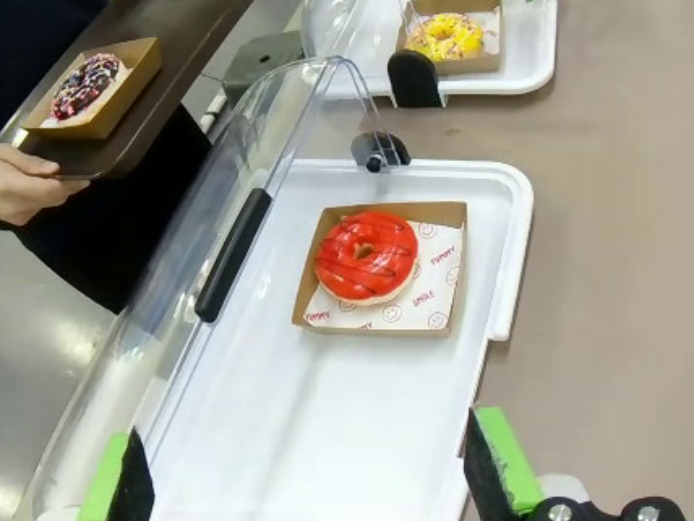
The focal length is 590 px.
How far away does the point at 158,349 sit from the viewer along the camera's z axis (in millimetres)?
340

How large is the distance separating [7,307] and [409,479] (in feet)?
7.26

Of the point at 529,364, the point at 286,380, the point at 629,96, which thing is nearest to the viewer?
the point at 529,364

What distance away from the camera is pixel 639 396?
0.41 m

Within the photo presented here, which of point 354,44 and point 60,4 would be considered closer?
point 60,4

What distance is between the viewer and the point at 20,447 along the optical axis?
1.70 meters

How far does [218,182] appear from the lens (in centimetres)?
41.4

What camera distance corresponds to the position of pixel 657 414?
39.9cm

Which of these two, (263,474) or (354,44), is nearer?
(263,474)

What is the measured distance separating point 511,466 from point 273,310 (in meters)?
0.45

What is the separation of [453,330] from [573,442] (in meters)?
0.14

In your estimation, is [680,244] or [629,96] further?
[629,96]

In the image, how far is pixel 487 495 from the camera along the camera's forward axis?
0.374 ft

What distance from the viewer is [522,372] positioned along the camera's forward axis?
1.492 ft

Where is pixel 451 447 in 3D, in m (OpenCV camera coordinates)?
(0.080, 0.140, 0.424)

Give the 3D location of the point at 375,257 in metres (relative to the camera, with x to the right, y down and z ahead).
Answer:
(0.025, -0.003, 0.517)

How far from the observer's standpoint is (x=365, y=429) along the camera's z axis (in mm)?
458

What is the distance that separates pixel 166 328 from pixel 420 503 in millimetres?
227

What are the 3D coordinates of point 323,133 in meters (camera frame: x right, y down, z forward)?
(-0.026, -0.148, 0.677)

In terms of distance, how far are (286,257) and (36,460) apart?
1575 mm

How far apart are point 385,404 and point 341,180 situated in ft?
0.81

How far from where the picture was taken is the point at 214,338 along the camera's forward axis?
54.8 cm

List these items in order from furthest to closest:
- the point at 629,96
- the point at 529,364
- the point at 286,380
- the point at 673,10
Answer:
the point at 673,10 → the point at 629,96 → the point at 286,380 → the point at 529,364
